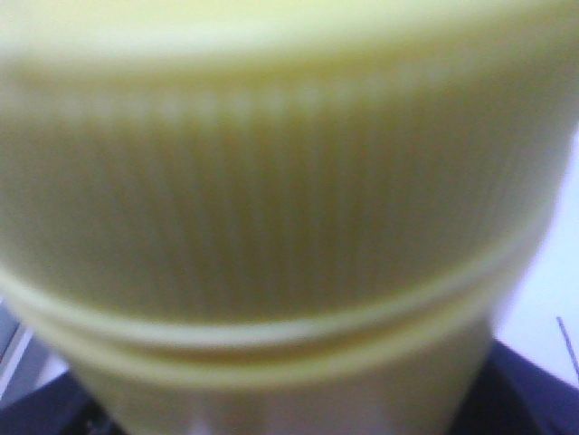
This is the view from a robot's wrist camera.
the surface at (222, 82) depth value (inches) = 4.4
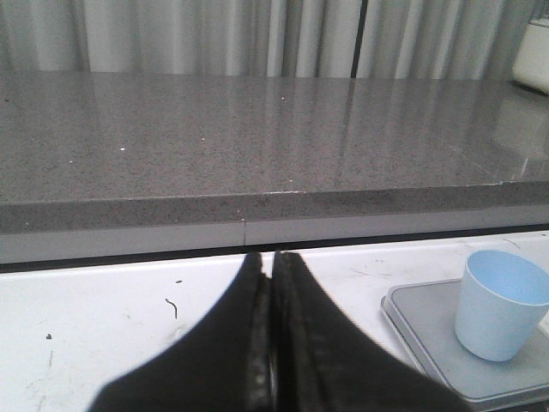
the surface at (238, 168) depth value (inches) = 23.8
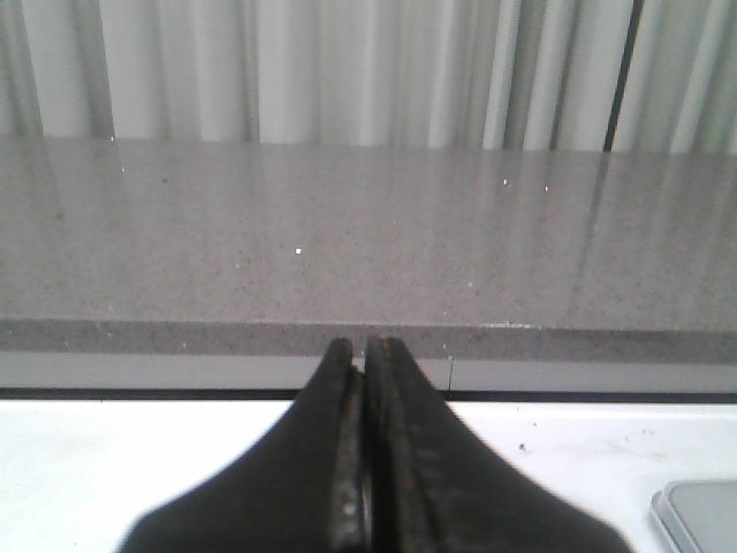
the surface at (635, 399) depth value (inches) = 23.0
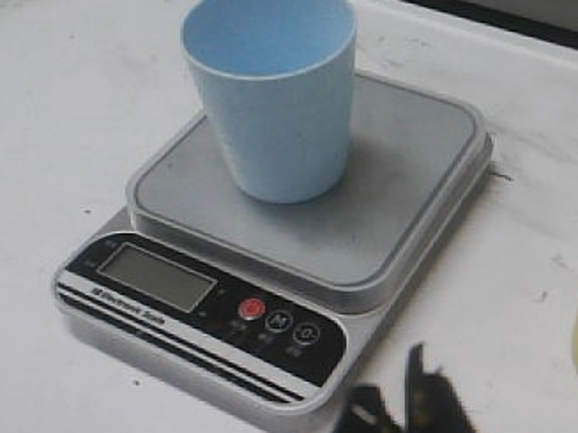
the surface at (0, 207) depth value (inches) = 19.1
